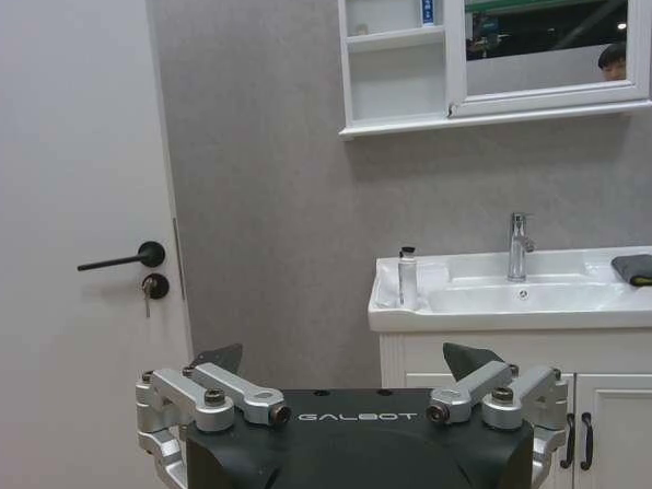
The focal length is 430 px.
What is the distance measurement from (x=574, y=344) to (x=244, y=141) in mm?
1058

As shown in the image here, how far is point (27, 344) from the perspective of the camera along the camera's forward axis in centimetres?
87.8

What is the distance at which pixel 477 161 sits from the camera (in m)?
1.283

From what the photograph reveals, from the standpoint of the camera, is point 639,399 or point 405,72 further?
point 405,72

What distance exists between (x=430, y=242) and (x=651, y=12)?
0.779 m

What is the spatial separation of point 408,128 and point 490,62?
0.918 feet

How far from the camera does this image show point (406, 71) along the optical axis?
127.5 cm

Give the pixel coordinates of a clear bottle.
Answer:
(407, 276)

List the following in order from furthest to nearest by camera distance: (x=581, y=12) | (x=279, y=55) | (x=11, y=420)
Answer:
(x=279, y=55)
(x=581, y=12)
(x=11, y=420)

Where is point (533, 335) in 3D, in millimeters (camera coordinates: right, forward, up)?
(419, 871, -184)

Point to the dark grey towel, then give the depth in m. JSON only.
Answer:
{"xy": [643, 269], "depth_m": 1.104}

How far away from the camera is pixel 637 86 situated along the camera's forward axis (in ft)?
3.587

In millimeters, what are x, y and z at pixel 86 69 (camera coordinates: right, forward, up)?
(-460, 825, 337)

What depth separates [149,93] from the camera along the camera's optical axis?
83.0cm

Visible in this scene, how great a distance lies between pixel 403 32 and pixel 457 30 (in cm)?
14.1

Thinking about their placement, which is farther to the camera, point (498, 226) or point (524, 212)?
point (498, 226)

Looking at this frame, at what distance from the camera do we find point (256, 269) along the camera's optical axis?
4.686 feet

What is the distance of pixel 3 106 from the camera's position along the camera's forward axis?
0.828 meters

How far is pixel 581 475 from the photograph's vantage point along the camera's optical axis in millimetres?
894
